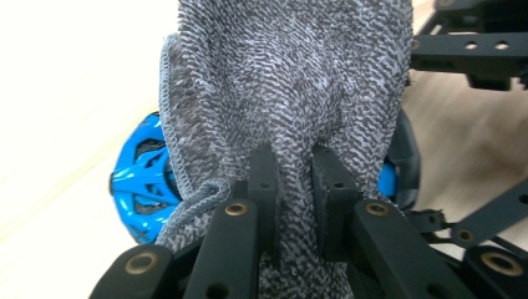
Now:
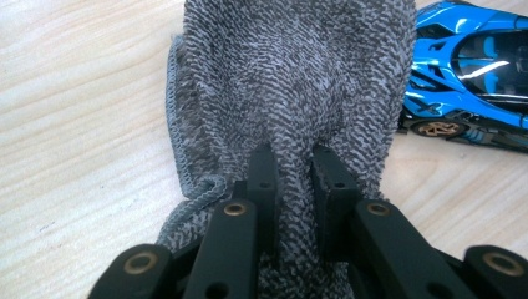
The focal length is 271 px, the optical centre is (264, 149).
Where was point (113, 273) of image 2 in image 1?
on the gripper
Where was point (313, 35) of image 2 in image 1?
moved
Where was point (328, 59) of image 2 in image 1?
moved
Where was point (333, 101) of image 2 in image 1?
moved
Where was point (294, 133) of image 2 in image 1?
moved
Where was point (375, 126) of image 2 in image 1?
moved
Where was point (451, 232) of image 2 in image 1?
out of view
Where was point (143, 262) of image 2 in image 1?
on the gripper
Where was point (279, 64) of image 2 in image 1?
moved
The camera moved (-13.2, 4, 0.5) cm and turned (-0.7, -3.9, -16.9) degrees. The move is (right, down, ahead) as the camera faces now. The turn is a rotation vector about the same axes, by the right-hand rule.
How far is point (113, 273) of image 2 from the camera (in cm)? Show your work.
Match in image 1: it moves with the camera, so can't triangulate
Depth ≈ 5.2 cm
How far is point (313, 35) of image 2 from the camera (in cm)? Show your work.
Match in image 1: it moved, so can't triangulate
Depth ≈ 10.3 cm
